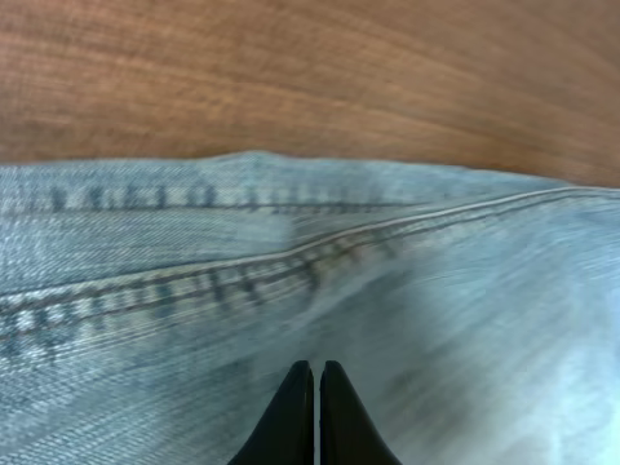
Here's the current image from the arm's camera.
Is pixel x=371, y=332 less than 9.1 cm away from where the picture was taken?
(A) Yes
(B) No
B
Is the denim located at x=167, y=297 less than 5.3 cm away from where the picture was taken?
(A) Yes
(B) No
B
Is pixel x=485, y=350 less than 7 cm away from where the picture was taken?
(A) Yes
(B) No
B
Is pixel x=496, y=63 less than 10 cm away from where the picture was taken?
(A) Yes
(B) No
B
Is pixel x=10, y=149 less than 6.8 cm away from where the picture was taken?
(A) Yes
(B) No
B
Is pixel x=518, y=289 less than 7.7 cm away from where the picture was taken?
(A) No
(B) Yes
A
